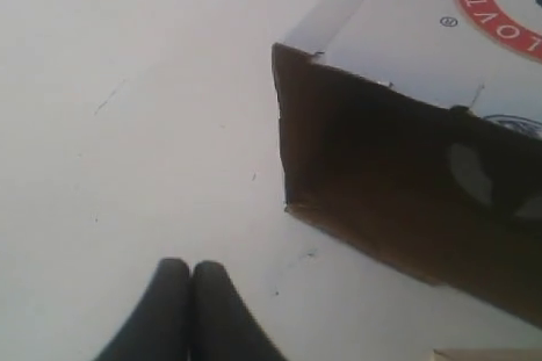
In the wrist camera image, the vertical offset of the cardboard box at (420, 78) from the gripper's pointing line is 0.013 m up.
The lateral shift required before the jaws line up with the cardboard box at (420, 78) is 0.105 m to the right.
Along the tool axis, the cardboard box at (420, 78) sits beyond the tool tip by 0.150 m.
